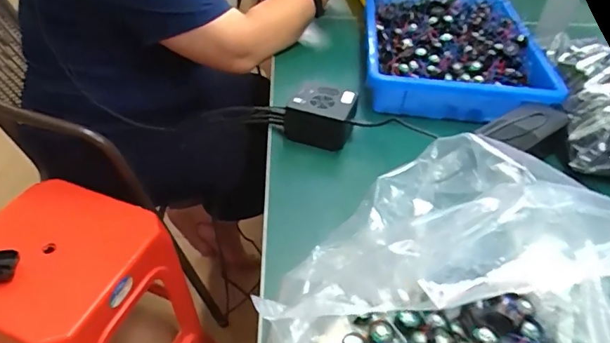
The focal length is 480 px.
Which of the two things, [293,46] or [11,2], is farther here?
[11,2]

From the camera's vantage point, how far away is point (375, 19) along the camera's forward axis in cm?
78.0

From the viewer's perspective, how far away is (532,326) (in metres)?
0.425

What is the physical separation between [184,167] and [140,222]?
128 mm

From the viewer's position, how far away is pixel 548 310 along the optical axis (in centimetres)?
41.4

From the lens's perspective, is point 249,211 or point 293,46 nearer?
point 293,46

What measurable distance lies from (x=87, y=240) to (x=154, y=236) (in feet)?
0.393

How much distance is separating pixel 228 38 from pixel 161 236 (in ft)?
1.244

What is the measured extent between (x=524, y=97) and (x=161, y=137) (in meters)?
0.538

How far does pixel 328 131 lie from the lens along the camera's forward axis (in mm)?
602

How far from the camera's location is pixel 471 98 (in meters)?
0.658

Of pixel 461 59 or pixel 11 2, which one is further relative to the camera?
pixel 11 2

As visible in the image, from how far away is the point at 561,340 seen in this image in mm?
403

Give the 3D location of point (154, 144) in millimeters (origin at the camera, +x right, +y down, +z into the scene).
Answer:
(-259, -47, 800)

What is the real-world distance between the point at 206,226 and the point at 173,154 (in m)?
0.647

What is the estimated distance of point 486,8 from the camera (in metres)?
0.822

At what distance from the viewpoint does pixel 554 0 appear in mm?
761

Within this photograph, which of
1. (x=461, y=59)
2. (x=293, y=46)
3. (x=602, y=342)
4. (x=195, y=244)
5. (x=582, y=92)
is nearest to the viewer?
(x=602, y=342)

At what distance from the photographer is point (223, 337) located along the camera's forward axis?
1249 millimetres

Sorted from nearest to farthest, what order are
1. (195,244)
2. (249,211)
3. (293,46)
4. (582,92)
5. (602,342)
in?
1. (602,342)
2. (582,92)
3. (293,46)
4. (249,211)
5. (195,244)

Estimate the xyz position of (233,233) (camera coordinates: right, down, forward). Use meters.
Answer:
(-0.194, 0.168, 1.284)

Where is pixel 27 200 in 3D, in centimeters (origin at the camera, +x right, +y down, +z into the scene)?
(-55.6, 5.8, 91.8)

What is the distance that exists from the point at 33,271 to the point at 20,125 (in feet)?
0.955
